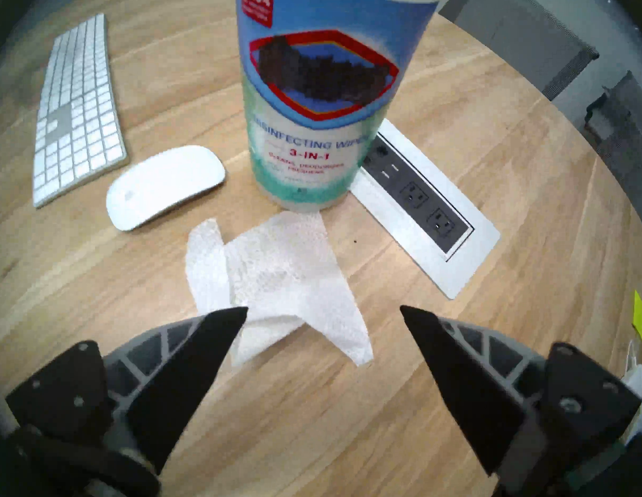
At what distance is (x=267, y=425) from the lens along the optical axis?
0.182 m

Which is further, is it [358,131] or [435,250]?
[435,250]

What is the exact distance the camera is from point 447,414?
0.207 m

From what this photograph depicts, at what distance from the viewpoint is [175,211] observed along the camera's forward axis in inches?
8.96

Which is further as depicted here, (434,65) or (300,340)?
(434,65)

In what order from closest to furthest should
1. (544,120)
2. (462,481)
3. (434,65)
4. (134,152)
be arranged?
(462,481)
(134,152)
(434,65)
(544,120)

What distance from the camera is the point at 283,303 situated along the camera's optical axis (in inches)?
7.39

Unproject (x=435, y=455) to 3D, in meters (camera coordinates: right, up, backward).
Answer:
(0.098, -0.179, -0.192)

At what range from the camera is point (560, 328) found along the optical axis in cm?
26.1

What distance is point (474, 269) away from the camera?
26.5cm

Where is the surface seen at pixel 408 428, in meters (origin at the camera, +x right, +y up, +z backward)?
(0.073, -0.151, -0.198)

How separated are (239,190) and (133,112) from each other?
168 mm

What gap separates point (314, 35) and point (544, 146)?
0.512 meters

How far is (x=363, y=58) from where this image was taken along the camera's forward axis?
109mm

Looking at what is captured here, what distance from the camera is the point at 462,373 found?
0.073 meters

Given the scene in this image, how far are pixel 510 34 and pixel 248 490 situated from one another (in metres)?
1.055

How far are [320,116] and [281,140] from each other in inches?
1.33

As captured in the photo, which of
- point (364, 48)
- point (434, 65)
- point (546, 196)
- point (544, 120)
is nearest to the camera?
point (364, 48)

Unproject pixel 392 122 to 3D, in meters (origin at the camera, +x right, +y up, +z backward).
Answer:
(0.094, 0.165, -0.322)

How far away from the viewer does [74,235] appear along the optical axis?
0.659 feet

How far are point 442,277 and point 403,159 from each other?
0.146 m

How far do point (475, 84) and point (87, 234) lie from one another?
0.610 metres

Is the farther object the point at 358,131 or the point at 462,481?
the point at 462,481
